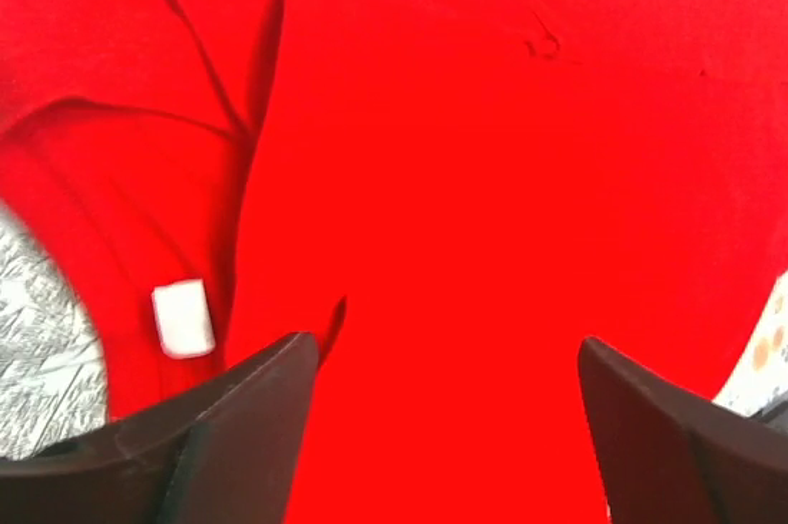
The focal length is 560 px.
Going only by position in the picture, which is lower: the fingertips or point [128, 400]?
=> point [128, 400]
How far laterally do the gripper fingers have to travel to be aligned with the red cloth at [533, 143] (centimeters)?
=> 4.6 cm right
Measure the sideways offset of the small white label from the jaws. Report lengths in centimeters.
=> 9.3 cm left
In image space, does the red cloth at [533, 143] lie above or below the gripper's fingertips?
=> above
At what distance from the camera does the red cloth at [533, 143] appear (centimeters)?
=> 29.6 cm
